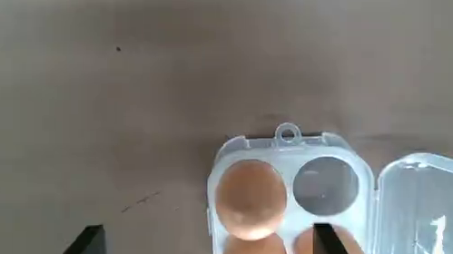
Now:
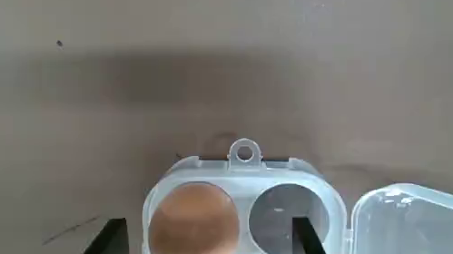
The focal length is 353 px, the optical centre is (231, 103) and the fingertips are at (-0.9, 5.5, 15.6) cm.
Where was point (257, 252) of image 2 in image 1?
[300, 210]
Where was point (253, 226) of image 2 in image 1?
[296, 190]
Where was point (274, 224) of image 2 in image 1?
[313, 187]
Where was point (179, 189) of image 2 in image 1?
[234, 166]
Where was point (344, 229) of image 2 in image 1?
[372, 190]
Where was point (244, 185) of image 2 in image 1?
[288, 160]
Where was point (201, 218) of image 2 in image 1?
[255, 189]
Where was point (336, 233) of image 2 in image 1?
[365, 193]
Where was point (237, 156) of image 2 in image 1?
[281, 138]
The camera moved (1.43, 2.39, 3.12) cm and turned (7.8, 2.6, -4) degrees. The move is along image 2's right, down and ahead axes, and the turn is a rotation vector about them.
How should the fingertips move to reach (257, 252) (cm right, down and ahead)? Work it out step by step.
In image 1: (300, 210)
Lens distortion: small
Without the rotation = (300, 210) rotated by (-7.8, -2.6, 4) degrees = (277, 268)
Shift in x = 277 - 257 = 20 px
Pixels from centre = 277 - 231 = 46 px
Depth = (focal length · move right - pixels from centre · move ahead) / shift = (353 · 1.43 - 46 · 3.12) / 20 = (504.79 - 143.52) / 20 = 361.27 / 20 = 18.1 cm
Right of the camera = (x - centre x) · depth / focal length = (257 - 231) · 18.1 / 353 = 1.3 cm
Down from the camera = (y - centre y) · depth / focal length = (252 - 103) · 18.1 / 353 = 7.6 cm
Offset = (right, down, depth) - fingertips = (1.3, 7.6, 18.1) - (-0.9, 5.5, 15.6) = (2.2, 2.1, 2.5) cm
If I closed now, would that point be between the fingertips? no
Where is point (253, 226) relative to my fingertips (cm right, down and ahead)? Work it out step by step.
In image 1: (296, 190)
Lens distortion: small
Without the rotation = (296, 190) rotated by (-7.8, -2.6, 4) degrees = (274, 246)
Shift in x = 274 - 253 = 21 px
Pixels from centre = 274 - 231 = 43 px
Depth = (focal length · move right - pixels from centre · move ahead) / shift = (353 · 1.43 - 43 · 3.12) / 21 = (504.79 - 134.16) / 21 = 370.63 / 21 = 17.6 cm
Right of the camera = (x - centre x) · depth / focal length = (253 - 231) · 17.6 / 353 = 1.1 cm
Down from the camera = (y - centre y) · depth / focal length = (226 - 103) · 17.6 / 353 = 6.1 cm
Offset = (right, down, depth) - fingertips = (1.1, 6.1, 17.6) - (-0.9, 5.5, 15.6) = (2.0, 0.6, 2.0) cm
If I closed now, would that point be between the fingertips? no
